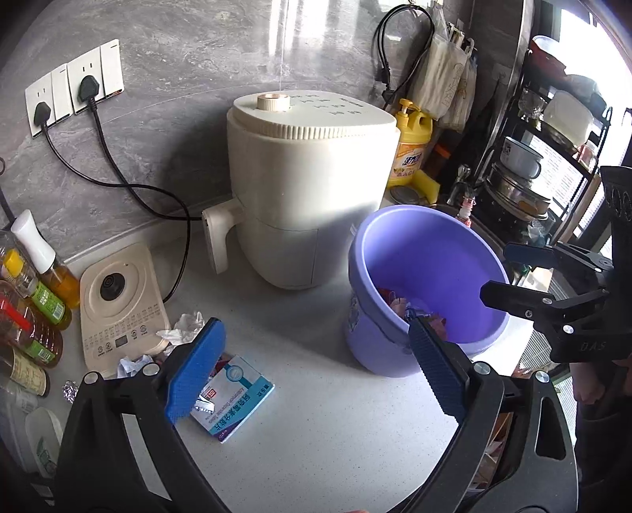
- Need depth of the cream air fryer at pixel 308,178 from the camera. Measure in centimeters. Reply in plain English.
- The distance between the lens and the cream air fryer at pixel 308,178 is 23 centimeters.
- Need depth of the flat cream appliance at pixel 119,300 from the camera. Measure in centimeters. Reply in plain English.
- The distance between the lens and the flat cream appliance at pixel 119,300 is 29 centimeters.
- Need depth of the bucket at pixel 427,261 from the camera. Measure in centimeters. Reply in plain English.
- The distance between the lens and the bucket at pixel 427,261 is 32 centimeters.
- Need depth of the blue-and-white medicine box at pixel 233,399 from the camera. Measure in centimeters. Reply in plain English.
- The distance between the lens and the blue-and-white medicine box at pixel 233,399 is 24 centimeters.
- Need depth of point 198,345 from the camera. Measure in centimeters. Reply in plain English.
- The distance between the lens and point 198,345 is 8 centimeters.
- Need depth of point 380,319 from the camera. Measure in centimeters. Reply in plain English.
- The distance between the lens and point 380,319 is 18 centimeters.
